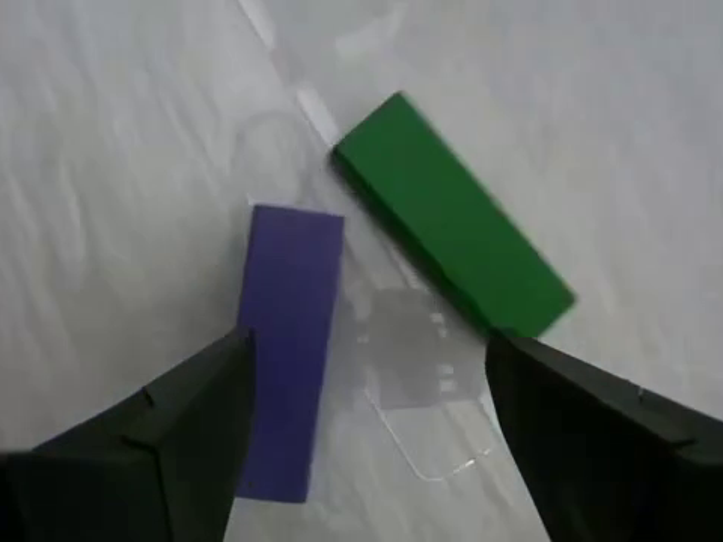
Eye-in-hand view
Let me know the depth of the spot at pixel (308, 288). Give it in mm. The depth is 132 mm.
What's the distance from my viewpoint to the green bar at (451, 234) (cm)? Looks like 13.7 cm.
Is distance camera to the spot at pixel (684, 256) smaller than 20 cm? Yes.
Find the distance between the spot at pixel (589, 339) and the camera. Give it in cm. I'd say 16.1 cm.
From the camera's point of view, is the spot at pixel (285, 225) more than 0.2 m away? No.
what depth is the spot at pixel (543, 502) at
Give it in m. 0.088 m, roughly.
